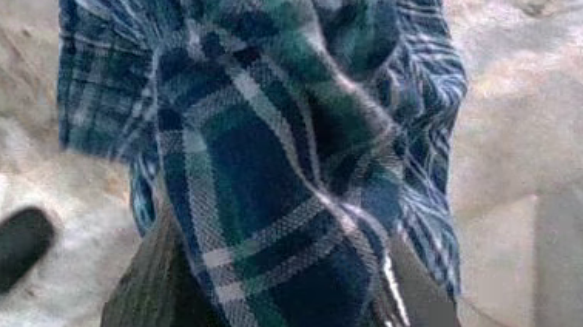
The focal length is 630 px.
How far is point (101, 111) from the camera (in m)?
0.142
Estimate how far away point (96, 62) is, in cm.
13.6
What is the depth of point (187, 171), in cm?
6.4
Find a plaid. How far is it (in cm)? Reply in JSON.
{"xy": [259, 54], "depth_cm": 6.6}
